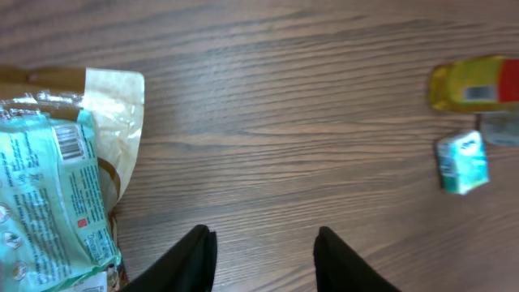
Out of the tissue pack and the tan packet at 117,105, the one positioned farther from the gripper's fingertips is the tissue pack.
Comparing the teal packet at 49,195 and the yellow bottle, the object at the smaller distance from the gripper's fingertips is the teal packet.
